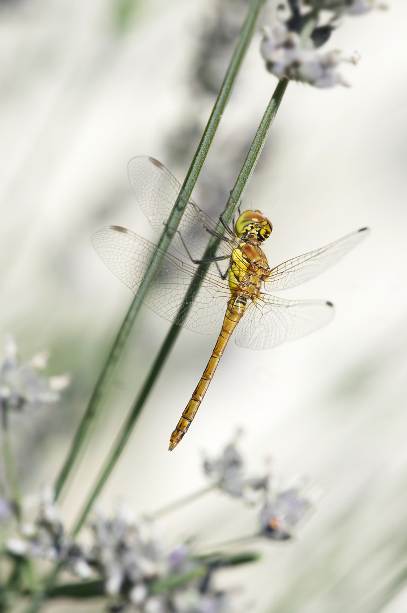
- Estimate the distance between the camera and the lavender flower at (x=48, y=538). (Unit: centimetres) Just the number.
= 9.3
